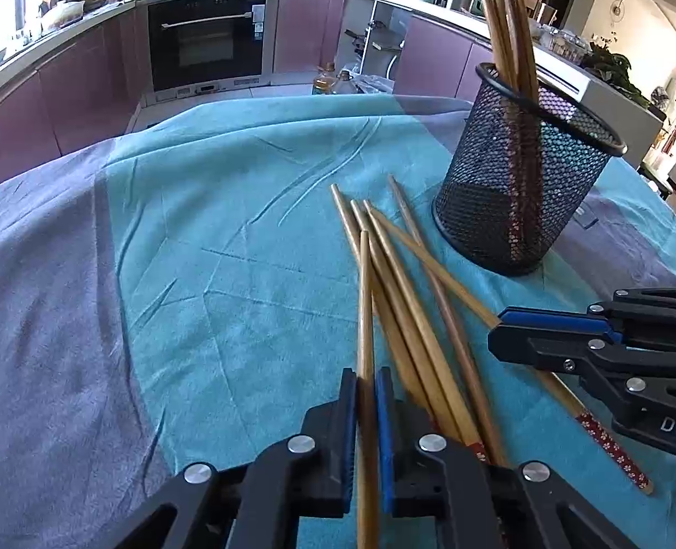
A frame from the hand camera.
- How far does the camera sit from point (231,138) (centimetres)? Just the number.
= 20
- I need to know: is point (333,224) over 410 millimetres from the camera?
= no
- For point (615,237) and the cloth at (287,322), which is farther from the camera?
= point (615,237)
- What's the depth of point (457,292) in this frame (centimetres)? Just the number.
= 15
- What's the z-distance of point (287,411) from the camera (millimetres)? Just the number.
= 112
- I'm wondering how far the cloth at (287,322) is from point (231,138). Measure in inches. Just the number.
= 5
